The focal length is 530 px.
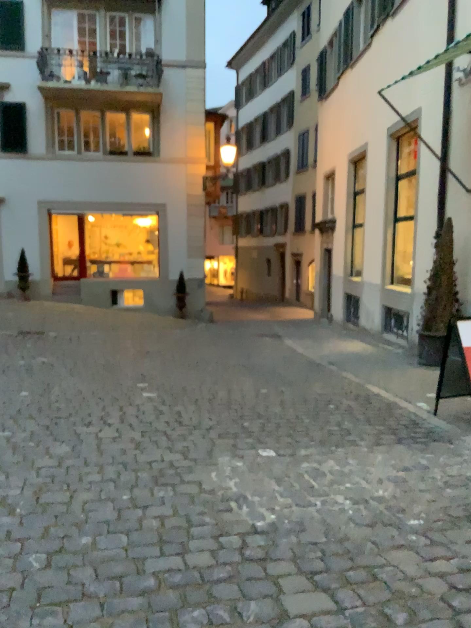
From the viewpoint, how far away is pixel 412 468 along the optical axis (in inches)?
149

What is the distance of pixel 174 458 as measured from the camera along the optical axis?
3602 mm

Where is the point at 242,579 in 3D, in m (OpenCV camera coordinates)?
(0.04, 1.16, 2.26)

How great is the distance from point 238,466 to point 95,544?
1279mm

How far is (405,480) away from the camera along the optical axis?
3.55 m

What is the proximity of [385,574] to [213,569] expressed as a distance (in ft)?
2.52

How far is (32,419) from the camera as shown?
4.30 meters

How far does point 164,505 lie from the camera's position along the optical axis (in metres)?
2.89

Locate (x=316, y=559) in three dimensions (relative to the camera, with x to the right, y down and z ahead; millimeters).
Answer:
(380, 1171, 2453)

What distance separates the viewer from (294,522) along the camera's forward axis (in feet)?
9.20

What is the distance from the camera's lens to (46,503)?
9.36 feet

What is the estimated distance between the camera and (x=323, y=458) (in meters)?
3.83

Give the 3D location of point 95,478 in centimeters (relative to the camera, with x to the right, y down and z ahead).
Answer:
(-84, 104, 320)

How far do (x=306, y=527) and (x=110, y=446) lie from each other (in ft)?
5.34

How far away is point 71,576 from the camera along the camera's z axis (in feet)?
7.23
